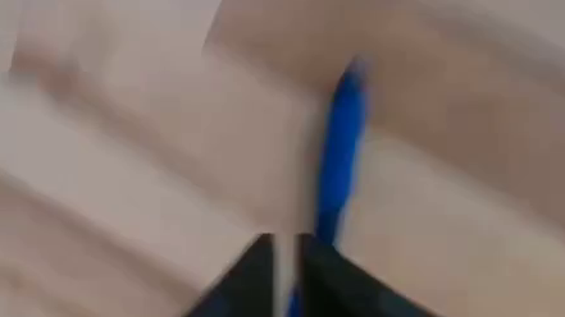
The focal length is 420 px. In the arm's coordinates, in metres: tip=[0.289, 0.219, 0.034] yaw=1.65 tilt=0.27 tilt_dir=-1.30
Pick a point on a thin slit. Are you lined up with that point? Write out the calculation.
Thin slit: at (283, 249)
Going straight down, the gripper lands at: (310, 189)
Error right in the picture: about -0.008 m
Error up in the picture: about -0.026 m
Picture right, in the arm's axes = (cos(yaw), sin(yaw)) = (cos(1.65), sin(1.65)) = (-0.079, 0.997)
Picture up, in the arm's axes = (-sin(yaw), cos(yaw)) = (-0.997, -0.079)
Move = error right * picture right + error up * picture up = -0.008 * (-0.079, 0.997) + (-0.026) * (-0.997, -0.079) = (0.027, -0.006) m
Target = tip + move = (0.289, 0.219) + (0.027, -0.006) = (0.316, 0.213) m
Length of the move = sqrt(0.027^2 + (-0.006)^2) = 0.028 m
Lined up (within 0.02 m)? 0.028 >= 0.02, so no
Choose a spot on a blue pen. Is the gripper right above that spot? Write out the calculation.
Blue pen: at (343, 141)
Going straight down, the gripper lands at: (310, 189)
Error right in the picture: about 0.009 m
Error up in the picture: about 0.018 m
Picture right, in the arm's axes = (cos(yaw), sin(yaw)) = (cos(1.65), sin(1.65)) = (-0.079, 0.997)
Picture up, in the arm's axes = (-sin(yaw), cos(yaw)) = (-0.997, -0.079)
Move = error right * picture right + error up * picture up = 0.009 * (-0.079, 0.997) + 0.018 * (-0.997, -0.079) = (-0.019, 0.008) m
Target = tip + move = (0.289, 0.219) + (-0.019, 0.008) = (0.270, 0.227) m
Length of the move = sqrt((-0.019)^2 + 0.008^2) = 0.021 m
Lined up (within 0.02 m)? 0.021 >= 0.02, so no
